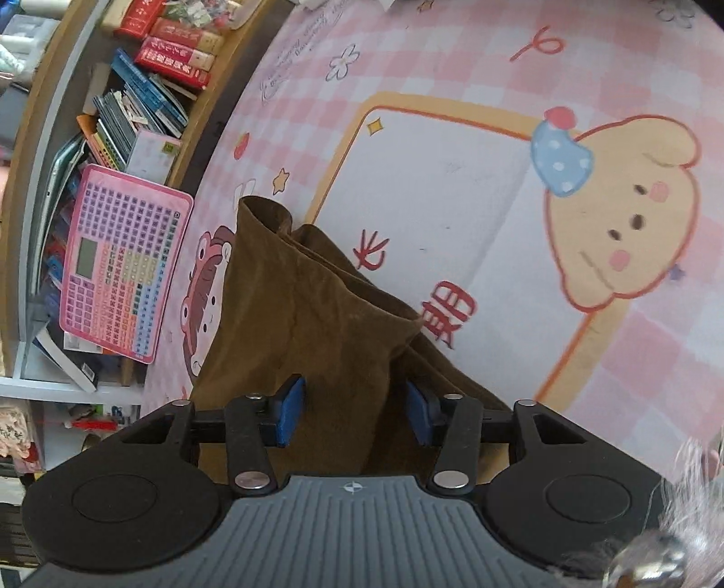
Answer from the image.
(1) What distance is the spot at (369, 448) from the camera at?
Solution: 13.6 cm.
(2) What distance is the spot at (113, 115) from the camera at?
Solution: 38.4 cm.
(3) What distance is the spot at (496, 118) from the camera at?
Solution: 14.7 cm.
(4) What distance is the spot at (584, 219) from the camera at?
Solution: 11.4 cm.
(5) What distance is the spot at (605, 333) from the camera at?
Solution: 10.5 cm.
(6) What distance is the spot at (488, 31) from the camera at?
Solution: 14.8 cm.
